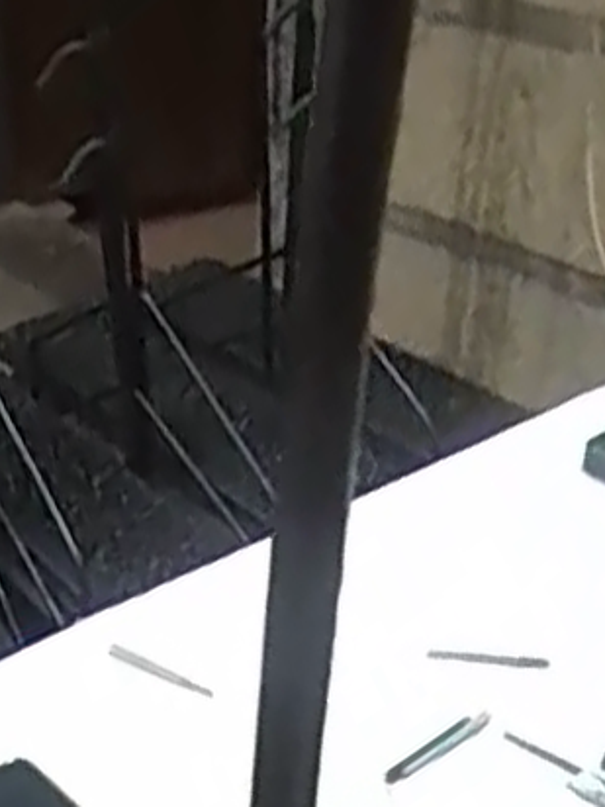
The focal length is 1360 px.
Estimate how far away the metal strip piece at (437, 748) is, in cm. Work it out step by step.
Edges: (384, 782), (489, 713)
Actual size ≈ 6.3 cm
Size in pixels = √((489 − 384)² + (782 − 713)²) = 126 px
Distance = focal length × actual size / size in pixels = 1360 × 6.3 / 126 = 68.0 cm
